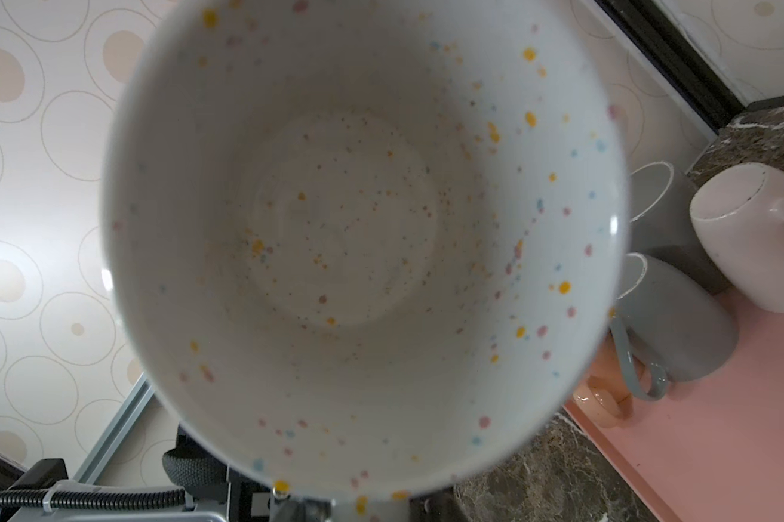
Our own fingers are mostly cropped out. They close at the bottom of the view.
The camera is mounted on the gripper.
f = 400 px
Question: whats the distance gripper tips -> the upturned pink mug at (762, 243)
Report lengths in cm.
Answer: 37 cm

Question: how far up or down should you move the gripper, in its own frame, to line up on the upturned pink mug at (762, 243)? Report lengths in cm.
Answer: 2 cm down

